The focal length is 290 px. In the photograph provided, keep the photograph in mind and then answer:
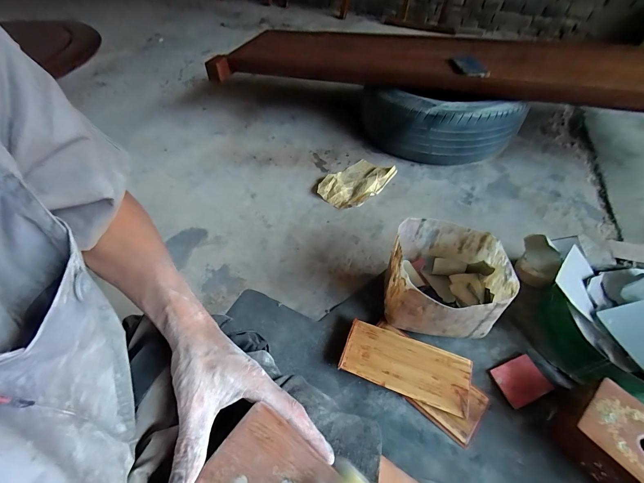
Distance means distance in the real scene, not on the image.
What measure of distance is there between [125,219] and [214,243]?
560 millimetres

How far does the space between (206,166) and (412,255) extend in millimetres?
833

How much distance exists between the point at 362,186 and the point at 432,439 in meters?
0.676

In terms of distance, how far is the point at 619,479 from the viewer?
442 mm

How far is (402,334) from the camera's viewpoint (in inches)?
25.07

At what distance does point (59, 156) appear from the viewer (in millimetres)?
207

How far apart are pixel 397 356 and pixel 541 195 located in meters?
0.714

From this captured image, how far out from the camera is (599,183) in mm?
936

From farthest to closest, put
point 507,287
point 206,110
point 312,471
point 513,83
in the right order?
point 206,110
point 513,83
point 507,287
point 312,471

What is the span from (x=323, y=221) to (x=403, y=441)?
58.0cm

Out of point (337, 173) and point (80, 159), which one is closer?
point (80, 159)

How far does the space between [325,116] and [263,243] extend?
0.721m

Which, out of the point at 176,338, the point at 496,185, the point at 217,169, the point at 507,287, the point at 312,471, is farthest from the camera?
the point at 217,169

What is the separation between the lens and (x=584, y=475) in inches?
19.06

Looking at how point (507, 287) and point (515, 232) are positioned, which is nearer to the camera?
point (507, 287)

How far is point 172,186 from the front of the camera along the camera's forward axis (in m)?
1.045

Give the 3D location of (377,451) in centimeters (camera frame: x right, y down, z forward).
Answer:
(5.8, 22.1, 30.4)

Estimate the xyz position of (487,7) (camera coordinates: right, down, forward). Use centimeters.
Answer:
(101.8, -143.8, 178.3)

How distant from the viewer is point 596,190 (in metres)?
0.916

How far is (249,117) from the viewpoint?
1298mm

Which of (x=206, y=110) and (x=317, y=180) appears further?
(x=206, y=110)

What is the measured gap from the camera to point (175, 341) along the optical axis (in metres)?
0.264

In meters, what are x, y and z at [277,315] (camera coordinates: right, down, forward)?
(-0.109, 0.180, 0.703)
